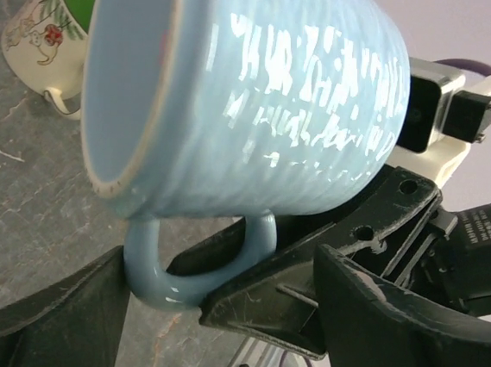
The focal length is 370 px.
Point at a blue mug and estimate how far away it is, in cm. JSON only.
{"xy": [244, 95], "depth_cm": 8.6}
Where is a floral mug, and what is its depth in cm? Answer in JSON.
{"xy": [44, 34], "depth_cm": 37.3}
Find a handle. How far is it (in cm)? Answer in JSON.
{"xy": [168, 292], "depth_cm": 13.4}
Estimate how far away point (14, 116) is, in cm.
39.4
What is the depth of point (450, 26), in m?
0.512
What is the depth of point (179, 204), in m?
0.102
